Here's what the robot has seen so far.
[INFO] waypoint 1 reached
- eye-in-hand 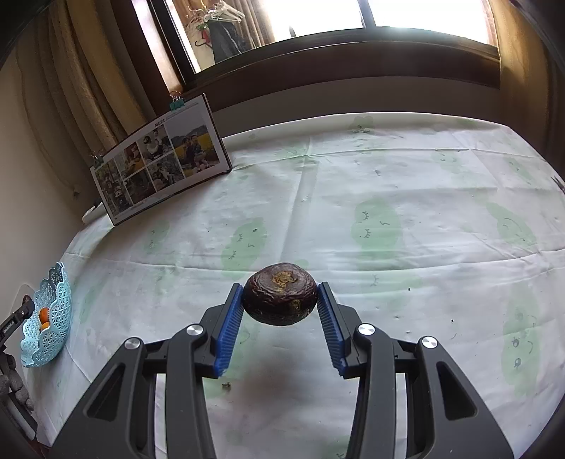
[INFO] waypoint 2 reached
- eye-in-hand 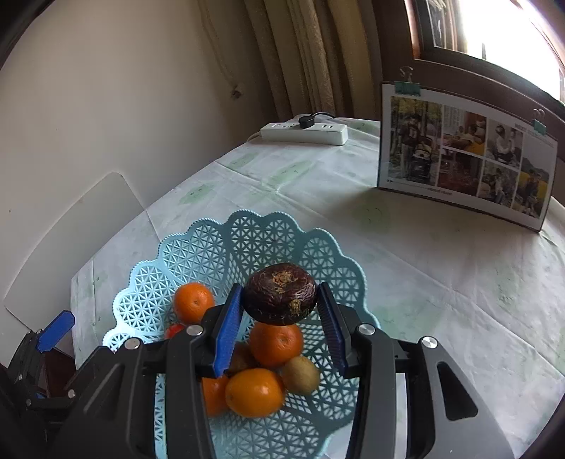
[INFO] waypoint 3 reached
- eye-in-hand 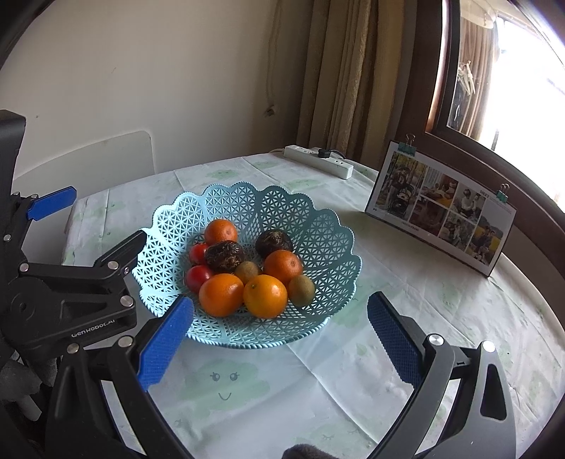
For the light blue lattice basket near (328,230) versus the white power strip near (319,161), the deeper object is the white power strip.
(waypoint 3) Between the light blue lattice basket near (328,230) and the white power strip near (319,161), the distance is 31.6 cm.
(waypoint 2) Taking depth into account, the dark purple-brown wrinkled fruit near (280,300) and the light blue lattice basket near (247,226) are 11.0 cm apart.
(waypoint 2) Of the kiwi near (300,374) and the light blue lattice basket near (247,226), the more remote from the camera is the light blue lattice basket.
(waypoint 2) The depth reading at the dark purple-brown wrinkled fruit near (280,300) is 10.1 cm.
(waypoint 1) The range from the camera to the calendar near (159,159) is 32.0 cm.
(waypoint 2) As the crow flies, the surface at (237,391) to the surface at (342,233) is 18.2 cm.
